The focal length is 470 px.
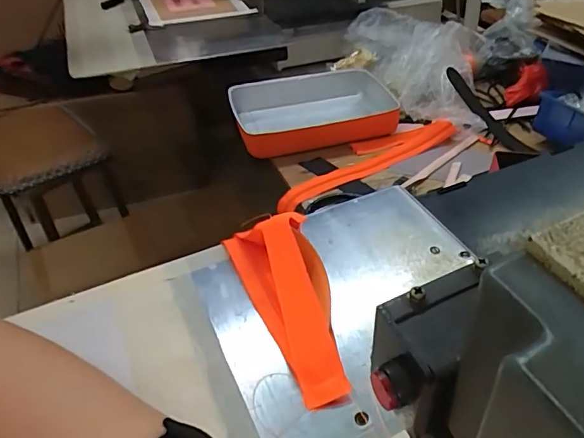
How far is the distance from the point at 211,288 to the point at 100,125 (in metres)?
1.274

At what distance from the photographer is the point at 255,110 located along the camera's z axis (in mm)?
859

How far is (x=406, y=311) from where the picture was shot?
182 millimetres

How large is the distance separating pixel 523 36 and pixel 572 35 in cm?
17.6

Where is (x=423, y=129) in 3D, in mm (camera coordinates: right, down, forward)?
(225, -152, 775)

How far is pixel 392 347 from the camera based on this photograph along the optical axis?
186 millimetres

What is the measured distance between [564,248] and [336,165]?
1.999 ft

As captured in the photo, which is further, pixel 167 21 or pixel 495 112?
pixel 167 21

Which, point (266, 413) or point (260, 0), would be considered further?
point (260, 0)

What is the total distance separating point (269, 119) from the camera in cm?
84.2

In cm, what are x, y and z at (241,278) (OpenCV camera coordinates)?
(-4.4, 5.4, 44.8)

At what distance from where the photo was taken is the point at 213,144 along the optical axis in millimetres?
1604

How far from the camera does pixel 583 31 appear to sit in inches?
27.87

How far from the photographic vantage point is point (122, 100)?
4.999ft

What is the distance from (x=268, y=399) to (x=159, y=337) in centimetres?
10.6

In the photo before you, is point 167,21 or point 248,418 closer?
point 248,418

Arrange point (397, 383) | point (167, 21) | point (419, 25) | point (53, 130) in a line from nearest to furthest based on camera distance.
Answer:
1. point (397, 383)
2. point (419, 25)
3. point (167, 21)
4. point (53, 130)

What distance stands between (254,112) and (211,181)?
85.7 cm

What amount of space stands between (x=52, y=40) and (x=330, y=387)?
4.811 ft

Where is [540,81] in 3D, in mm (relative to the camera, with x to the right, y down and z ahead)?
(457, -253, 801)

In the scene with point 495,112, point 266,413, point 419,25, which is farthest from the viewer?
point 419,25

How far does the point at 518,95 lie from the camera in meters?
0.821

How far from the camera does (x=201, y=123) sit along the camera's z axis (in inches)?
61.60
